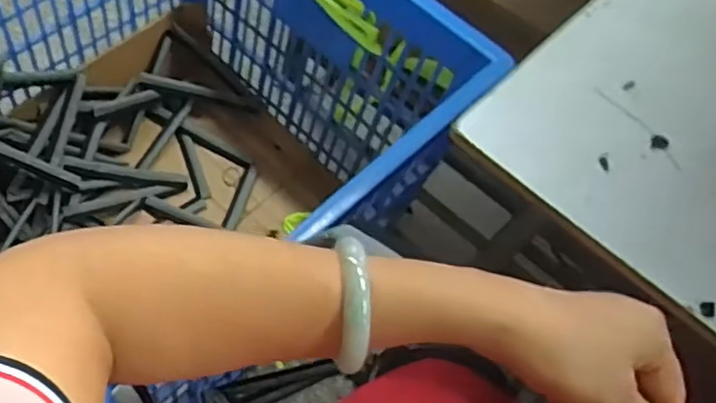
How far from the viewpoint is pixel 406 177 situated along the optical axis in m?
0.998

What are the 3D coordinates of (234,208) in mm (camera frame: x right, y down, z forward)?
(-238, 14, 1212)

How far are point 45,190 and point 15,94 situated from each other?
0.174m

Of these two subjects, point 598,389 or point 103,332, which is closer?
point 103,332

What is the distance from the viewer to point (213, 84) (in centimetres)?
130.6

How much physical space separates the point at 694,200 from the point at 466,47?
0.401 meters

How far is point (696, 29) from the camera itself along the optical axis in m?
0.657

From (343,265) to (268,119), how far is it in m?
1.033

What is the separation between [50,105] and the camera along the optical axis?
106.5 centimetres

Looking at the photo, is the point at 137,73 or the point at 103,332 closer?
the point at 103,332

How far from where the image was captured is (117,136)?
1216mm

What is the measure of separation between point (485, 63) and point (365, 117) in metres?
0.289

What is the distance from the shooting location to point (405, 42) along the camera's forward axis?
0.965 meters

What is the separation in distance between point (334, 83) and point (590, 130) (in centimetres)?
60.7

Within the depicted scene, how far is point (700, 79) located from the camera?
2.057ft

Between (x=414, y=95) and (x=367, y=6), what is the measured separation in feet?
0.476

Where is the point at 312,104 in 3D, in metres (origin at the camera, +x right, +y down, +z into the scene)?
(-0.090, -0.175, 1.195)

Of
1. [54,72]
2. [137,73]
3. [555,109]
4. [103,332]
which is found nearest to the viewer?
[103,332]

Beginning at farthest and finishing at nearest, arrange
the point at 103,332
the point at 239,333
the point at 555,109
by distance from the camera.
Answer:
the point at 555,109, the point at 239,333, the point at 103,332

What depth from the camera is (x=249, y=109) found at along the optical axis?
1.317m

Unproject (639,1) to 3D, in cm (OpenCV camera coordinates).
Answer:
(23.7, -17.4, 65.2)

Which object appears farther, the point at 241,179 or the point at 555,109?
the point at 241,179

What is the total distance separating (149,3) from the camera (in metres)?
1.142
